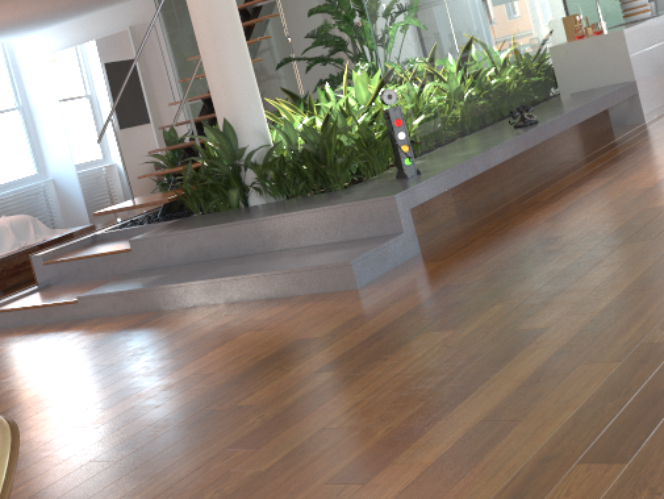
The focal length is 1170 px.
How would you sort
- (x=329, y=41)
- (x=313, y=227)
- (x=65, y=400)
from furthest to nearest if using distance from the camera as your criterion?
(x=329, y=41), (x=313, y=227), (x=65, y=400)

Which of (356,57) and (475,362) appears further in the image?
(356,57)

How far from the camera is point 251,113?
7885 mm

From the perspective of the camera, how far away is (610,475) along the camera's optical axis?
10.2 feet

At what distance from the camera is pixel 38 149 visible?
1345cm

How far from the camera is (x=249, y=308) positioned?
639cm

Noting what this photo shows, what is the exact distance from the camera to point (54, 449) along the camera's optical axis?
179 inches

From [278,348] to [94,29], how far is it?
8107 mm

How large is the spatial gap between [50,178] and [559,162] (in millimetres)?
6683

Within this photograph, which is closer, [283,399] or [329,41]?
[283,399]

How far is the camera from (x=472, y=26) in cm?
931

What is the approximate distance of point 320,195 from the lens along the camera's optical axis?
24.7ft

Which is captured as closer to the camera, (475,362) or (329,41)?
(475,362)

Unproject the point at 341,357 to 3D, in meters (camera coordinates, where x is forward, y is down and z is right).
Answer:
(4.90, 0.44, 0.03)

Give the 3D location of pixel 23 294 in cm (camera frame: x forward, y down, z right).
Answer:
(811, 32, -218)

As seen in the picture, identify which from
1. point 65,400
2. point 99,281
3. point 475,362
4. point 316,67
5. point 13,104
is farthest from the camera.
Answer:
point 13,104

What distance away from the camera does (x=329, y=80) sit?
10.8 m

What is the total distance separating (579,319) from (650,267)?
2.28ft

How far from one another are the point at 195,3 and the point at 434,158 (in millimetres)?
1937

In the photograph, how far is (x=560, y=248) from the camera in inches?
236

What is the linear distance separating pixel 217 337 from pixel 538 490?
2.96 metres

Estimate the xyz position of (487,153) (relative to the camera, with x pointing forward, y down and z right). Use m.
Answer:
(7.66, -0.63, 1.00)

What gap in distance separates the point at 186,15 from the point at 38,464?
647 cm
